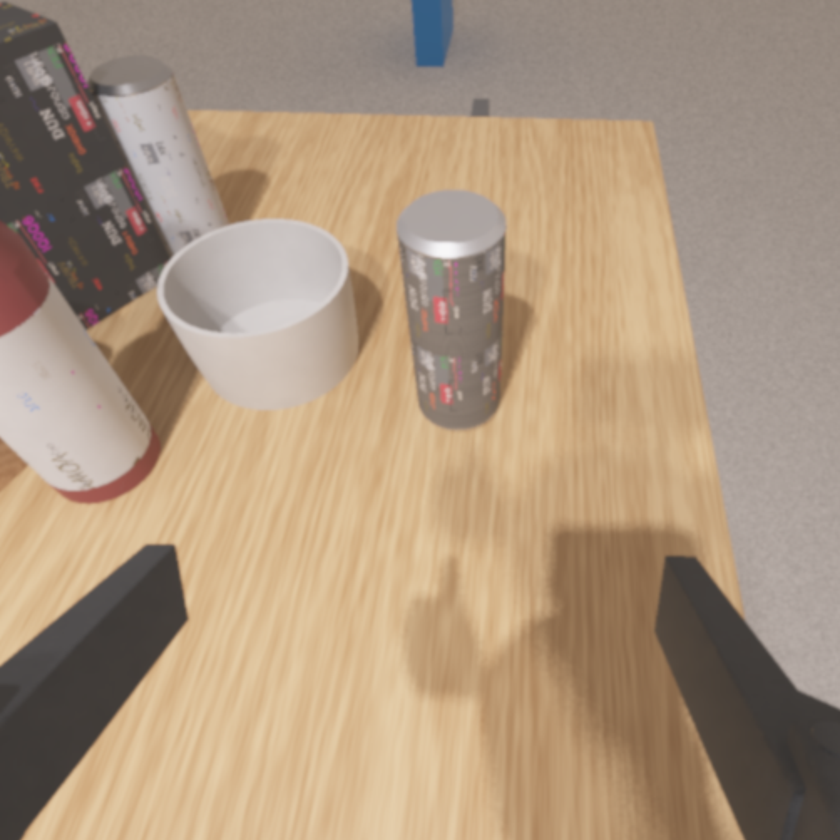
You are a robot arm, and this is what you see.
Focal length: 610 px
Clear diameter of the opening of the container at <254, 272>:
108 mm
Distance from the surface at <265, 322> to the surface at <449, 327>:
190 mm
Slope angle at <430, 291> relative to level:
90 deg
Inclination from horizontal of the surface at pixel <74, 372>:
90 deg
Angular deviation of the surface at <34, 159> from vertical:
0 deg
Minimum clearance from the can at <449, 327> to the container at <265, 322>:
50 mm
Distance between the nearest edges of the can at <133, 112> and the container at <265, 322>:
65 mm
